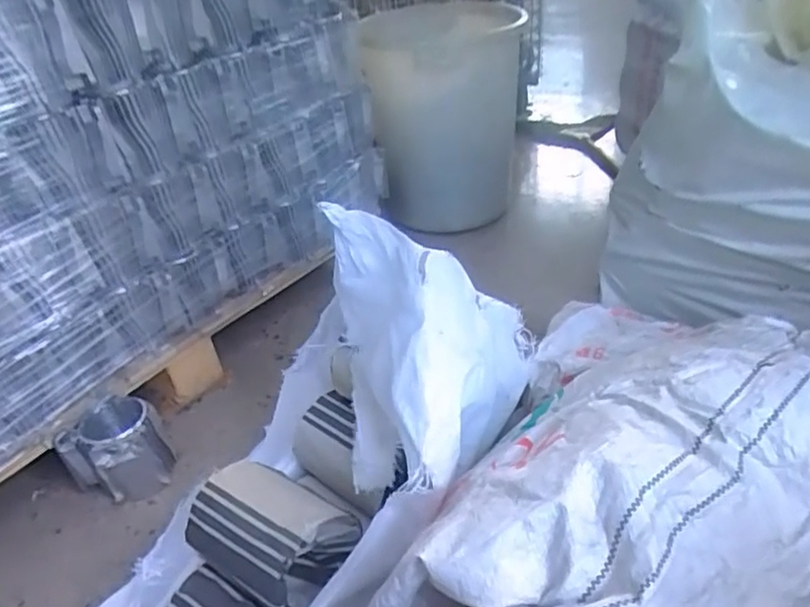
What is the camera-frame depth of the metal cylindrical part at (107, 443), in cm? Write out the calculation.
Edge pixels: (90, 408), (151, 496)
Actual size across the view ≈ 16.9 cm
Size in the image = √((151 - 90)² + (496 - 408)²) = 107 px
Focal length ≈ 630 px
Distance from the camera = focal length · actual size / size in the image = 630 · 16.9 / 107 = 99.5 cm
